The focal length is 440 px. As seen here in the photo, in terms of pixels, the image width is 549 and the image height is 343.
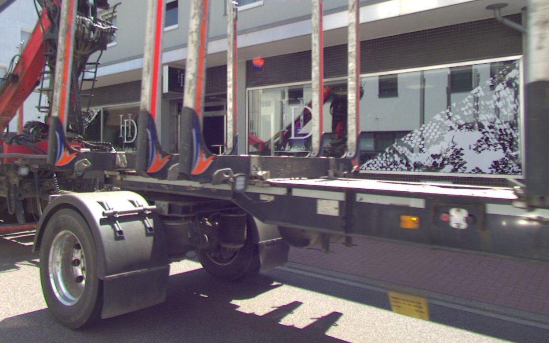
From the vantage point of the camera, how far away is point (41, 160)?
5304mm

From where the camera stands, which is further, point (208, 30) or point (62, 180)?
point (62, 180)

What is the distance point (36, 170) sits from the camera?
521cm

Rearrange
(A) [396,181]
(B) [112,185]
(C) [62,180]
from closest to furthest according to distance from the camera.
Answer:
(A) [396,181] → (C) [62,180] → (B) [112,185]

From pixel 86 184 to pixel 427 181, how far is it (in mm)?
4536

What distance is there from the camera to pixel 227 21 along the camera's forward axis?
99.8 inches

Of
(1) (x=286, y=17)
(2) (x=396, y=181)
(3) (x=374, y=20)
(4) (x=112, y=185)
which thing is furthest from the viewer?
(4) (x=112, y=185)

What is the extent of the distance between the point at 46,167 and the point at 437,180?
4.39 m

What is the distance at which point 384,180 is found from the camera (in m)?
3.01

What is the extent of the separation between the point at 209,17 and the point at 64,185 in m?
4.03

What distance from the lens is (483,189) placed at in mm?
2745

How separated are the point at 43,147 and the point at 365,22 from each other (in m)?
4.11

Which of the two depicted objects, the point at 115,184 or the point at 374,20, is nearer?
the point at 374,20

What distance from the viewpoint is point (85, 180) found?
5914mm

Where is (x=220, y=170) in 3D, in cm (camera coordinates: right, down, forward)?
(-55, -1, 442)

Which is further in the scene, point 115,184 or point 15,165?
point 115,184

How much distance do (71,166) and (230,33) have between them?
378cm

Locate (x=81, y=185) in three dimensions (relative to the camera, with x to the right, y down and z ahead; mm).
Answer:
(-2559, 191, 5651)

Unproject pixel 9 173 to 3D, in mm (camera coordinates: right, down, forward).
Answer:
(-2999, 26, 4727)

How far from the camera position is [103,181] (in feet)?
21.2

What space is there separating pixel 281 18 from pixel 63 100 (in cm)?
471

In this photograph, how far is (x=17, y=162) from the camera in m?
4.92

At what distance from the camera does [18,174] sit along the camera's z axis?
196 inches
